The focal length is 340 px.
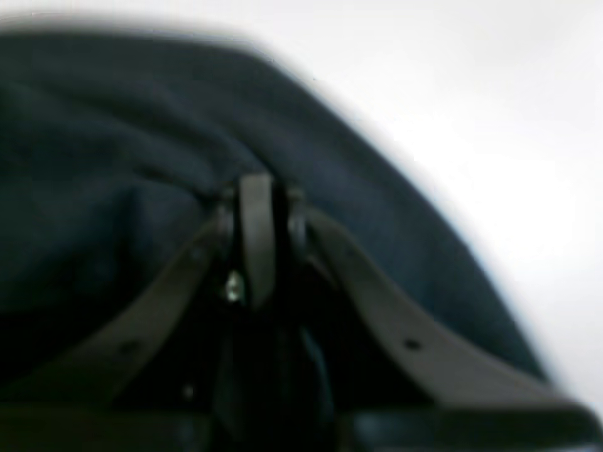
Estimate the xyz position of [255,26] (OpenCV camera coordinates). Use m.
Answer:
(-0.021, -0.090, 0.153)

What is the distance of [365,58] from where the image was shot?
0.149 m

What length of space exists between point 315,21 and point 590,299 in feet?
0.516

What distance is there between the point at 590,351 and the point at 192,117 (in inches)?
6.94

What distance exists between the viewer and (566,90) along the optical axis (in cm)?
14.8

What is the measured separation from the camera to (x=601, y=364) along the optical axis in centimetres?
13.6

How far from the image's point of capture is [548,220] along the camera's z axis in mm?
142

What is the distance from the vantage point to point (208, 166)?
130 mm

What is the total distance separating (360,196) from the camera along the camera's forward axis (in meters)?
0.129

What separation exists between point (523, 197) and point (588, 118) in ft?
0.139

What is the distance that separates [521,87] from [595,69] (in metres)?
0.031

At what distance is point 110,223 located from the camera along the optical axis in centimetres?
13.0

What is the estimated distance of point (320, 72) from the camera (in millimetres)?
148

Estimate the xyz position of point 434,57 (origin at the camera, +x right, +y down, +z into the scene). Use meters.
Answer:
(0.056, -0.071, 0.149)

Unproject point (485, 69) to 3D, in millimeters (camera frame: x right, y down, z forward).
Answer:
(76, -65, 149)

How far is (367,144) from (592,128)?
9.0 cm

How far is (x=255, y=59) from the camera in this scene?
0.146 metres

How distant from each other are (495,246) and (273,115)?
0.331 feet
